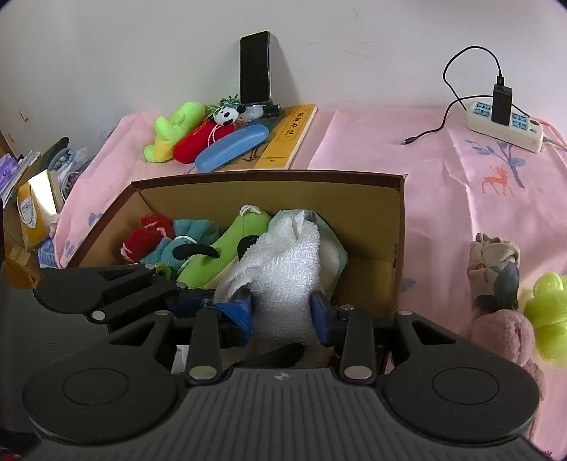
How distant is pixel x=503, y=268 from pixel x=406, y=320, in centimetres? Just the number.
16.1
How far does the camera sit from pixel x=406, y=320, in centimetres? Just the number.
8.0
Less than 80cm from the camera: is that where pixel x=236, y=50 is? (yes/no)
yes
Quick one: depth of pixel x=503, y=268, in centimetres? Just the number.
16.0
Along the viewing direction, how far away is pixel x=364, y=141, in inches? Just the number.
16.5
